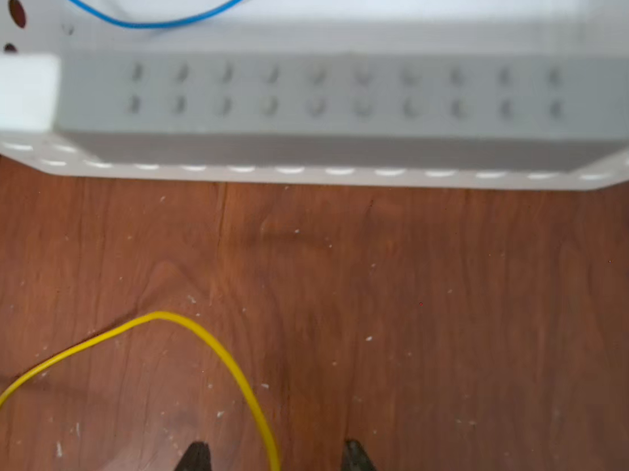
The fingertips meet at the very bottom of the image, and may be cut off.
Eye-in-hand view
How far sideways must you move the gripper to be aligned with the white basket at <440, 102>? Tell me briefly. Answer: Looks like 2.3 centimeters to the right.
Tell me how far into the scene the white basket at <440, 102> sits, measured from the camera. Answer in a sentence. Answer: It's about 5.4 centimeters away.
